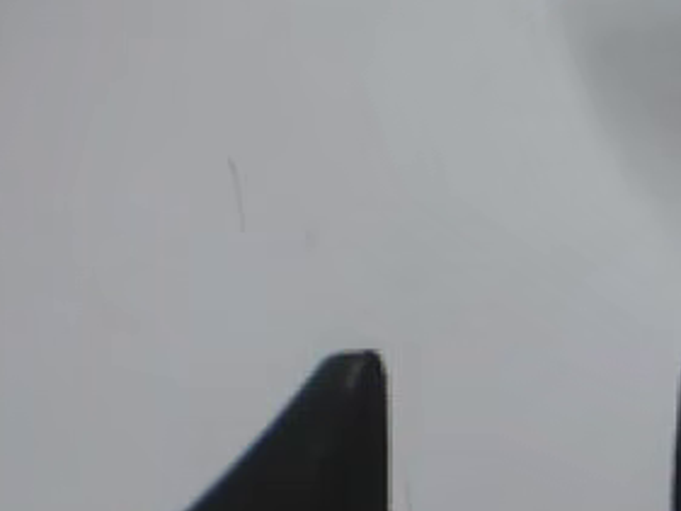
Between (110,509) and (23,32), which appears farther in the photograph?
(23,32)

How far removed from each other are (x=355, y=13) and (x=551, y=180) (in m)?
0.14

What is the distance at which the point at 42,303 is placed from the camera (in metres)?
0.46

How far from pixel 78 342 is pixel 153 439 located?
0.172ft

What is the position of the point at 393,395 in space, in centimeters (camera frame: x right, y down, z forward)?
(1.9, 4.8, 41.6)

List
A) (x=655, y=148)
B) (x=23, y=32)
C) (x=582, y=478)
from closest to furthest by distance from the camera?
(x=582, y=478)
(x=655, y=148)
(x=23, y=32)

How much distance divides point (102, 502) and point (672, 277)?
20.7cm

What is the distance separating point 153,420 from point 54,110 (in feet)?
0.55

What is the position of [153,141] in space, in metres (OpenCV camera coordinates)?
(-0.077, -0.048, 0.508)

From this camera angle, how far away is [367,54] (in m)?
0.52

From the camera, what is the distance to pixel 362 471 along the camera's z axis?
0.11 metres

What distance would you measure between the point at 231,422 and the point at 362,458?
12.52 inches

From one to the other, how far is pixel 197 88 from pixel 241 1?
58mm

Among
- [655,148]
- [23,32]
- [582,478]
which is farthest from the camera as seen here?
[23,32]

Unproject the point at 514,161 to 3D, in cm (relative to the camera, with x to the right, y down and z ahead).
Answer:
(6.9, -3.7, 47.2)

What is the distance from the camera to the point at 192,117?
20.24 inches

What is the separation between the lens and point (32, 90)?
0.54 meters

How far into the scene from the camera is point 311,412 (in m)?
0.10

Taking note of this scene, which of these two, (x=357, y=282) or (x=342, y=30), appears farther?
(x=342, y=30)

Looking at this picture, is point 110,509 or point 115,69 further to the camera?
point 115,69

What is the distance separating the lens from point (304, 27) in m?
0.54

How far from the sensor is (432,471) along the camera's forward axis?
397mm

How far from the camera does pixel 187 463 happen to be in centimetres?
41.4
